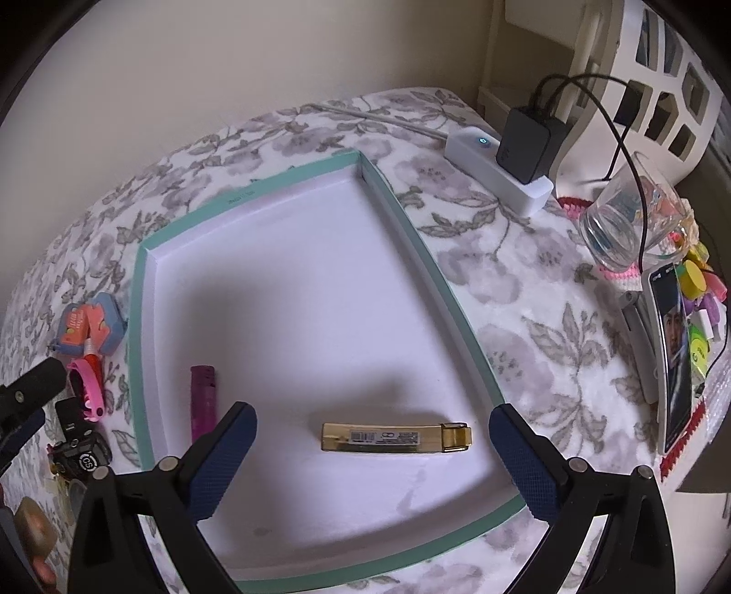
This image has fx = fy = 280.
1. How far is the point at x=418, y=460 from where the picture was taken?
Looks like 151 mm.
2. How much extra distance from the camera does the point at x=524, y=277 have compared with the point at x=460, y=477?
That's about 53 mm.
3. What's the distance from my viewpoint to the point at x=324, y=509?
141 mm from the camera.
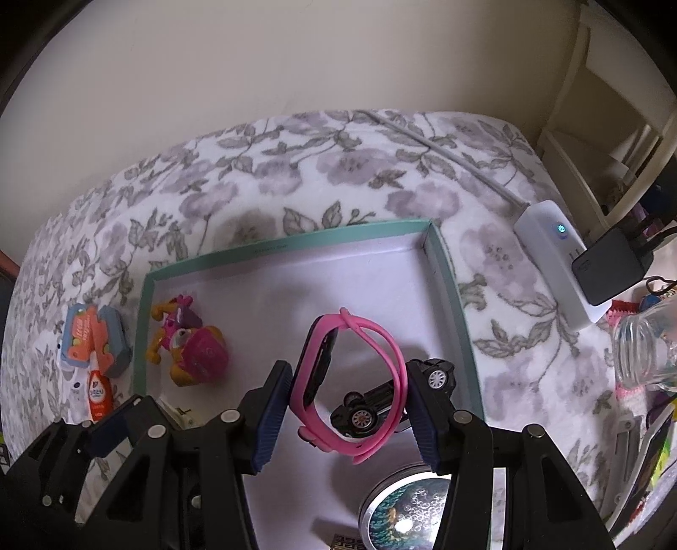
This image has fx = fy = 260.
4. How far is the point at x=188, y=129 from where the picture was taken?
Looks like 288 mm.
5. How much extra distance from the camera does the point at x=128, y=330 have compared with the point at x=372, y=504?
That's about 86 mm.
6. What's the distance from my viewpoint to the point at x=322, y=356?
108 mm from the camera.
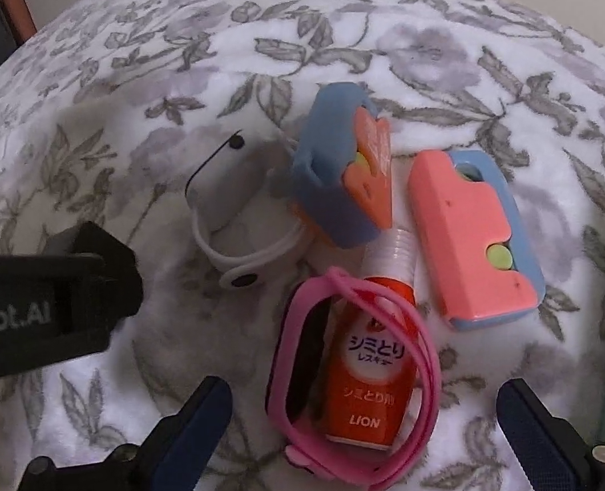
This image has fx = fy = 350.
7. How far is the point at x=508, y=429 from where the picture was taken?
Looks like 83 mm.
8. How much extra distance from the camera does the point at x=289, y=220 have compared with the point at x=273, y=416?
That's about 49 mm.
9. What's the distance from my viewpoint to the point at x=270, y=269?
125 mm from the camera.
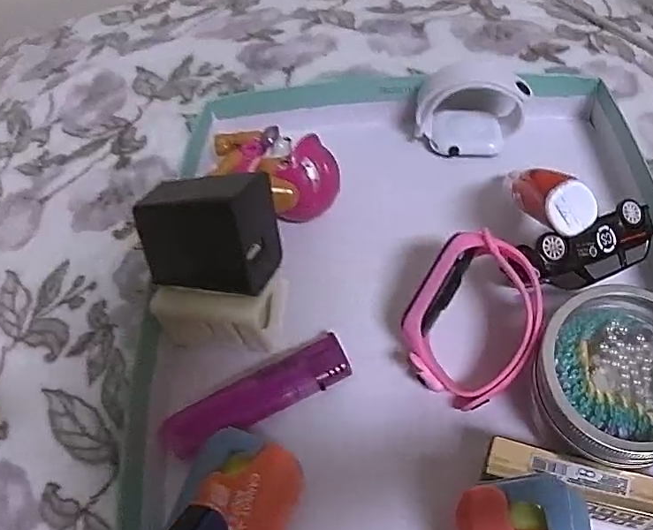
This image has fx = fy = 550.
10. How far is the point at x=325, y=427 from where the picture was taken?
Looks like 206 mm.
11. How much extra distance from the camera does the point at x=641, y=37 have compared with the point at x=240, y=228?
That's about 163 mm.
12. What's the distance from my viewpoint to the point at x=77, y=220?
314 mm from the camera.
